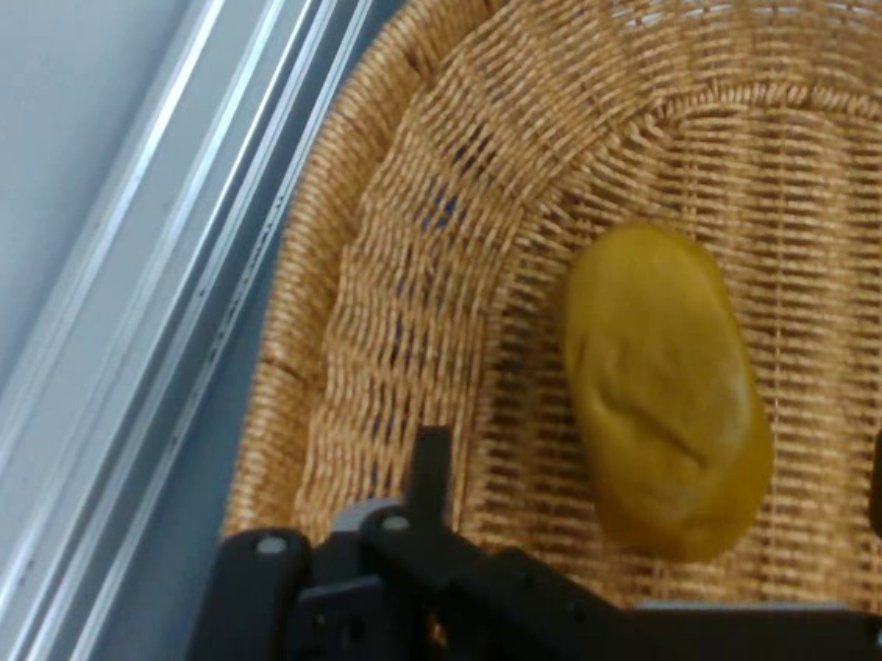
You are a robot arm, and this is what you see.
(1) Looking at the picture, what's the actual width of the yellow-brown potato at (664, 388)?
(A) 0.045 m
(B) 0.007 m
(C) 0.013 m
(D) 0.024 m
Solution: A
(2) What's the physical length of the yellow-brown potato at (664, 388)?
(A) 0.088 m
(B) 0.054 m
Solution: A
